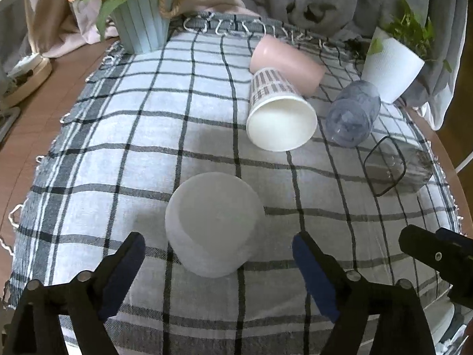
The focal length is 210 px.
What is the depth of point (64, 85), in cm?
28.8
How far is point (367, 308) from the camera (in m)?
0.048
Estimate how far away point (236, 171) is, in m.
0.203
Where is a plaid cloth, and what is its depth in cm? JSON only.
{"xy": [120, 138], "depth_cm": 21.3}
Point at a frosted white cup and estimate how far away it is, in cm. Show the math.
Position in the image: (212, 224)
Edge pixels: (168, 203), (255, 243)
Apparent size = √((255 - 168)² + (243 - 203)²) = 96 px
Physical size ≈ 5.4 cm
Distance = focal length × physical size / apparent size = 210 × 5.4 / 96 = 11.8 cm
